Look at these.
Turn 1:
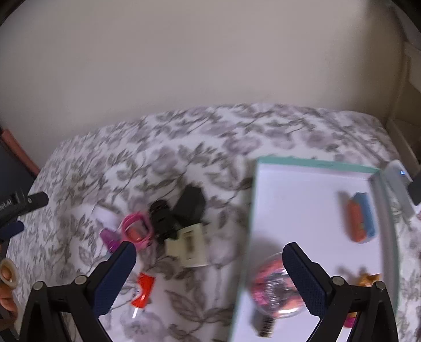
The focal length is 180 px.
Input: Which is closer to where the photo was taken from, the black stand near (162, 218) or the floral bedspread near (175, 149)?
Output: The black stand
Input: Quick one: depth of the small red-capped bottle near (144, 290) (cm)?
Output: Approximately 17.7 cm
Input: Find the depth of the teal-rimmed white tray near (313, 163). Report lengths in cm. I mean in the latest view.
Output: Approximately 24.3 cm
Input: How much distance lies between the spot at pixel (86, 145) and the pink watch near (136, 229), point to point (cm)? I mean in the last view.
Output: Approximately 44.6 cm
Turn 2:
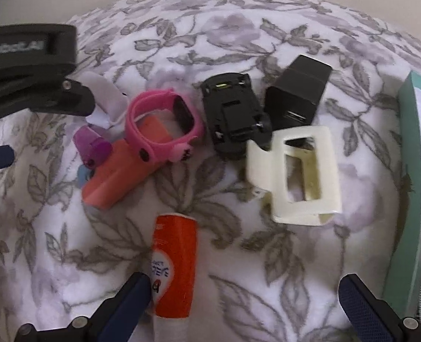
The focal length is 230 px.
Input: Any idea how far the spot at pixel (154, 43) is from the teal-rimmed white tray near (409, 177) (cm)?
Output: Approximately 27.6 cm
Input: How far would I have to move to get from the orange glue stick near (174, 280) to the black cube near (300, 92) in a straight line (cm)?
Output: Approximately 11.7 cm
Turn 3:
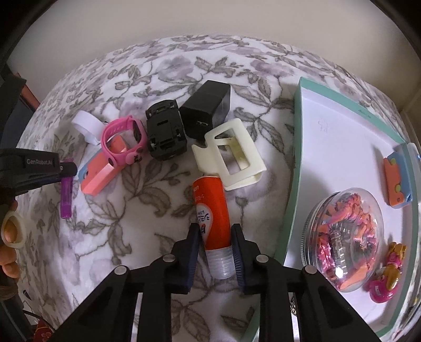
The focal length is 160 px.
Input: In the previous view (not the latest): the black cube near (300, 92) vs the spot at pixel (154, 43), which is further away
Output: The spot at pixel (154, 43)
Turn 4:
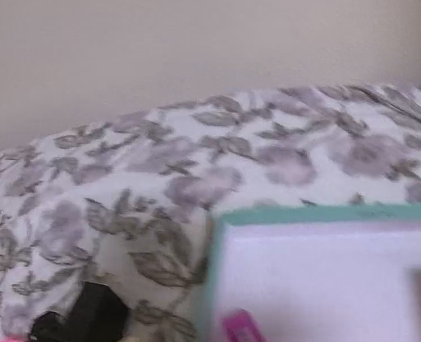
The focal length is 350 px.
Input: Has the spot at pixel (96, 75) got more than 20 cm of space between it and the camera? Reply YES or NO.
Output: YES
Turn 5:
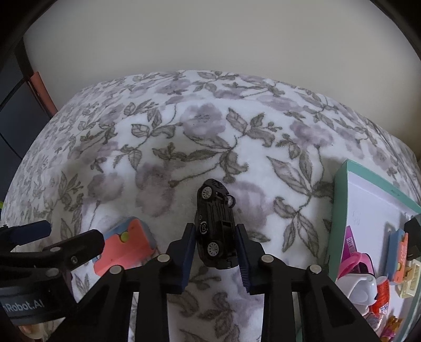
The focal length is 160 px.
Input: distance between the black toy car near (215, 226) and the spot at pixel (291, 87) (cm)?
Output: Approximately 30.6 cm
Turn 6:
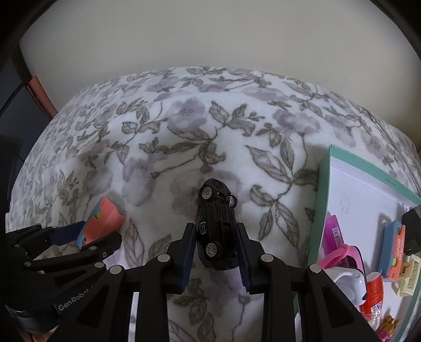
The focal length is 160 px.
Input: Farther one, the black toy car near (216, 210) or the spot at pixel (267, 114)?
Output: The spot at pixel (267, 114)
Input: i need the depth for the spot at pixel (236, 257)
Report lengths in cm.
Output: Approximately 10.9 cm
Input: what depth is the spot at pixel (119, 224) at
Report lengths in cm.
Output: Approximately 14.5 cm
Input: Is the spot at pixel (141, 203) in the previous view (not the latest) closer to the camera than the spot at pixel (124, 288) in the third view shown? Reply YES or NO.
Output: NO
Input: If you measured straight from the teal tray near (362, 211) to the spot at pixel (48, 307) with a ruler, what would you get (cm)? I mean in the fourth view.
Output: Approximately 27.2 cm
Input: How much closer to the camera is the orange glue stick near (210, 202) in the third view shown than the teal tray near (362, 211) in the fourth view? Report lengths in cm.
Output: 11.9 cm
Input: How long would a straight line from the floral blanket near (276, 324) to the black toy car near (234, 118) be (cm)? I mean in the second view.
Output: Approximately 11.6 cm
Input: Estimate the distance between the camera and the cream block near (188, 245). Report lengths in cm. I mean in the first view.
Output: Approximately 20.3 cm
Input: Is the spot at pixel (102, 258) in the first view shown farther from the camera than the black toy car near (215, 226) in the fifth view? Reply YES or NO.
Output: YES
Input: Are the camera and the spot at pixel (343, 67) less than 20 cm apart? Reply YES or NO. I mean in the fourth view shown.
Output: NO
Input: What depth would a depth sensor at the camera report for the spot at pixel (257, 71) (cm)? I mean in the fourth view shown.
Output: Approximately 42.2 cm
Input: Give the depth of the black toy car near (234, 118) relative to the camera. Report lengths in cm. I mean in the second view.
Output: Approximately 12.6 cm
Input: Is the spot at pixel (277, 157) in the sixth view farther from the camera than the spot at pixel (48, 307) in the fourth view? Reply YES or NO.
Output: NO
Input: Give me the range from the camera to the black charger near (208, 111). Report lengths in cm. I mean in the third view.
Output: Approximately 11.7 cm
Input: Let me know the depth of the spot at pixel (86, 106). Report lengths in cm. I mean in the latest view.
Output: Approximately 32.1 cm
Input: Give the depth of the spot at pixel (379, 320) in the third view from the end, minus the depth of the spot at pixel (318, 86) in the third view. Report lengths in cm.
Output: 5.0 cm
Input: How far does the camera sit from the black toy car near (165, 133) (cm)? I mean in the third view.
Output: Approximately 13.0 cm
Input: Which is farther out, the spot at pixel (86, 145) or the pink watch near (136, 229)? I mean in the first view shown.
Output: The spot at pixel (86, 145)
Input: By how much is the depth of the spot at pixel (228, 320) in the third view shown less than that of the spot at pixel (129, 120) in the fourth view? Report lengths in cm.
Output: 35.2 cm
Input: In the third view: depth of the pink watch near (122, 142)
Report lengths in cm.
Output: Approximately 13.8 cm
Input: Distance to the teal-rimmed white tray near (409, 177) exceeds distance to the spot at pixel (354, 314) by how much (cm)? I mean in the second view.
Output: Approximately 3.3 cm
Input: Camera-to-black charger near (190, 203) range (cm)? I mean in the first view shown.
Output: Approximately 22.7 cm
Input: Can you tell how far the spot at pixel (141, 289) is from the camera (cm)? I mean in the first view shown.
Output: Approximately 17.7 cm
